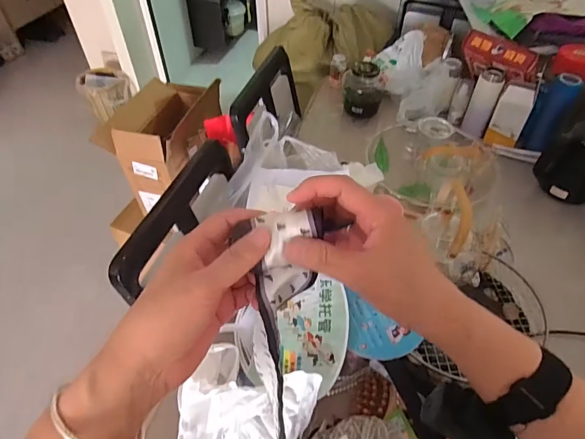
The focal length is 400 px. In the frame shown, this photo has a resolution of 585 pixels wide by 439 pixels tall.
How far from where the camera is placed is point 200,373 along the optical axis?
65.6 cm

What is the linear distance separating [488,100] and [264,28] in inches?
53.57

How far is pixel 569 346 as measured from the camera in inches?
28.23

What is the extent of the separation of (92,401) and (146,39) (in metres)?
2.696

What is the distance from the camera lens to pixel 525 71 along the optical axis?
999mm

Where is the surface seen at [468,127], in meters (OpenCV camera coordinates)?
(0.518, -0.272, 1.157)

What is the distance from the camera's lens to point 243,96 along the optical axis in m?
0.999

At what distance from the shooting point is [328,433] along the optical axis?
0.584m

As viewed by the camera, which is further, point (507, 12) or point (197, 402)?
point (507, 12)

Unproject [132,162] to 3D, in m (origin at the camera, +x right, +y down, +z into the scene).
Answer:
(-0.473, -0.168, 1.234)

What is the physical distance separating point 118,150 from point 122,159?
0.093 ft

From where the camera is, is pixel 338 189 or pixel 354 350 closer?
pixel 338 189

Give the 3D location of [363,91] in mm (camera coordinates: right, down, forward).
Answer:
(212, -380, 1187)

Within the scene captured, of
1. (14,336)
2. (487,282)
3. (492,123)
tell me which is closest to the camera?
(487,282)

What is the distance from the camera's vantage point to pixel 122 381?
0.242 metres

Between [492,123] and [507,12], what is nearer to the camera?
[492,123]

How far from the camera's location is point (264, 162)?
86.4 cm

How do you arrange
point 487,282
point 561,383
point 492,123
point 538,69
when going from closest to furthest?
point 561,383
point 487,282
point 538,69
point 492,123

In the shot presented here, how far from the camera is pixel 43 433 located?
0.235m

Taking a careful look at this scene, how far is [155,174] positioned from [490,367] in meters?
1.146

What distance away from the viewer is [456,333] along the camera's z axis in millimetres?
270

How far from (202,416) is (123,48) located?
2373mm

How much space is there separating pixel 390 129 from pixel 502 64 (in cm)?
32.9
